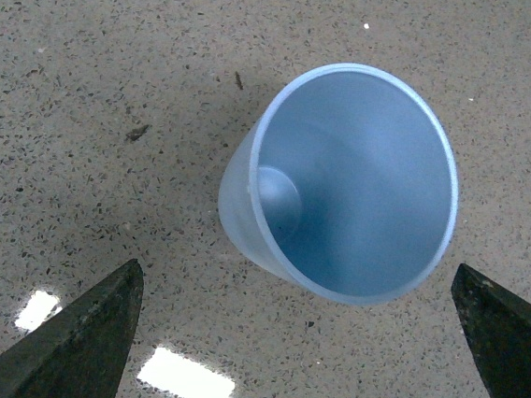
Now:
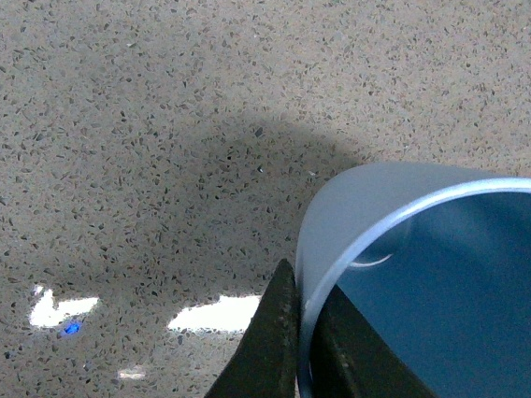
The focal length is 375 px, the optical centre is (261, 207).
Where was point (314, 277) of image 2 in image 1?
on the gripper
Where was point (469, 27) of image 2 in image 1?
out of view
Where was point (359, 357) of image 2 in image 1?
on the gripper
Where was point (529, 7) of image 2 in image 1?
out of view
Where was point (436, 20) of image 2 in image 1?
out of view
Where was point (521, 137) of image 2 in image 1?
out of view
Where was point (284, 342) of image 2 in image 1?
on the gripper
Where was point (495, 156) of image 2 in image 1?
out of view
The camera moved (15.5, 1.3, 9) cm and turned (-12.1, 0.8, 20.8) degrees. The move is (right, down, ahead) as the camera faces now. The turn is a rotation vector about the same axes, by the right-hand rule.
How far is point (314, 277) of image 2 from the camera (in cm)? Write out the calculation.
In image 1: it moves with the camera, so can't triangulate
Depth ≈ 7.8 cm
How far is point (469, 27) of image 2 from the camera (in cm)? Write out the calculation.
In image 1: out of view, so can't triangulate
Depth ≈ 21.8 cm
